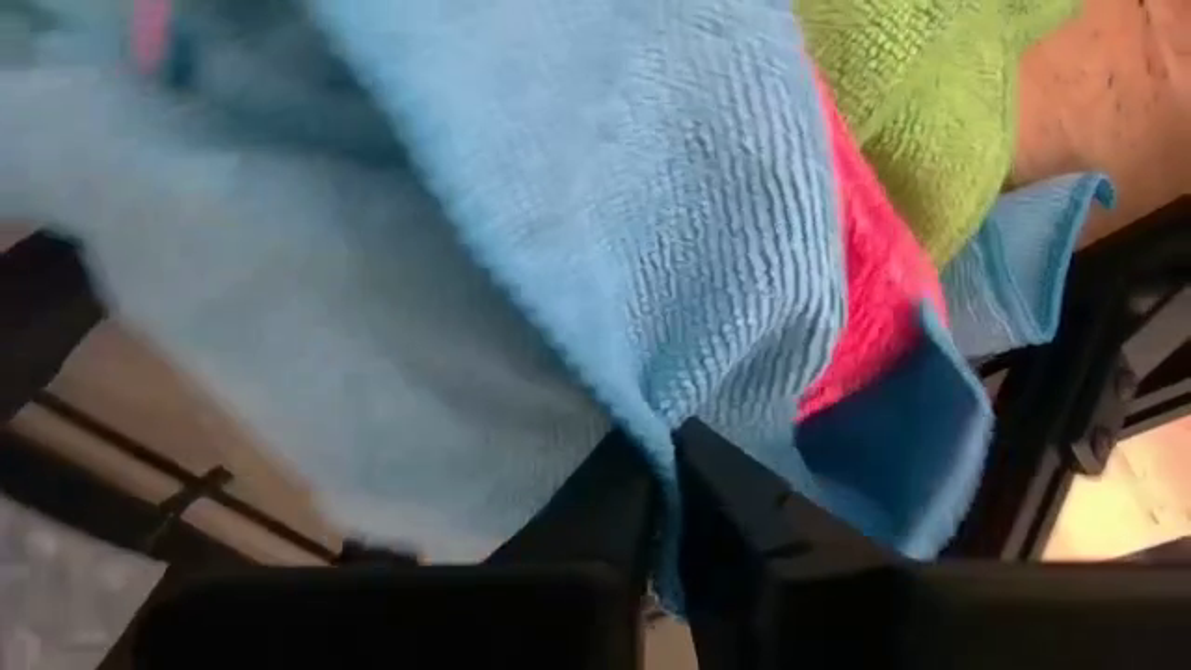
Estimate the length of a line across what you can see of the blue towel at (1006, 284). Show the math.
True size ≈ 5.7 cm
Edge pixels: (974, 357), (1053, 180)
Size in the image = √((1053 − 974)² + (357 − 180)²) = 194 px
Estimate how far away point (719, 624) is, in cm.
7.4
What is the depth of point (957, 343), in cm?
16.7
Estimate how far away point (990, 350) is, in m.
0.165
